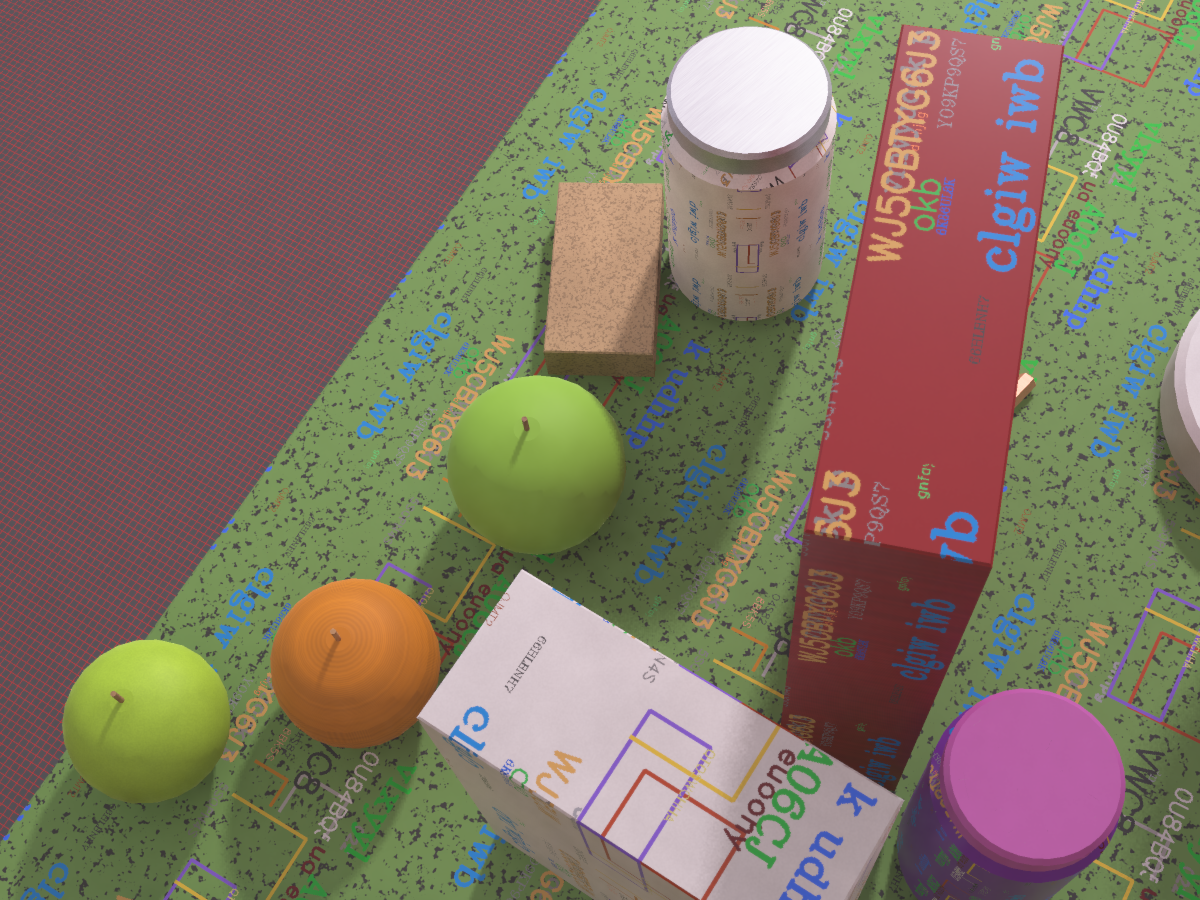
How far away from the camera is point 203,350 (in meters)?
1.881

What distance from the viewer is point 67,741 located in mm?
673

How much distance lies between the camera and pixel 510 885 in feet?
2.244

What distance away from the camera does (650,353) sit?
0.764m

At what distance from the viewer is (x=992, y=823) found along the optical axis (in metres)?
0.537

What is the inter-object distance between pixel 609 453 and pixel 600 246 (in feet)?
0.451

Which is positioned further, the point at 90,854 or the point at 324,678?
the point at 90,854

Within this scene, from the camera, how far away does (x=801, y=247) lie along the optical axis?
74.3 centimetres

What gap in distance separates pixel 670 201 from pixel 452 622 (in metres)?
0.226

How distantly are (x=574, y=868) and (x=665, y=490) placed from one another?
20.8 centimetres

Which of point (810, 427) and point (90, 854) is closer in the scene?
point (90, 854)

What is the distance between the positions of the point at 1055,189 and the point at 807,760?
1.413 feet

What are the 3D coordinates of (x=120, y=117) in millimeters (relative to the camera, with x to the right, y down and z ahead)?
(-633, -439, 2042)

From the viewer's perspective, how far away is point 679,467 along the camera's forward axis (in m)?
0.763

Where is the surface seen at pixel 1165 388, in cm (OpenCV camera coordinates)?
(27.3, -3.0, 74.7)

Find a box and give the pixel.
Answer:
[605,280]

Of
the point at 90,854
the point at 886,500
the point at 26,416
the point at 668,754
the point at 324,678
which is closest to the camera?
the point at 886,500

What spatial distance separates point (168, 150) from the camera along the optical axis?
6.605 ft
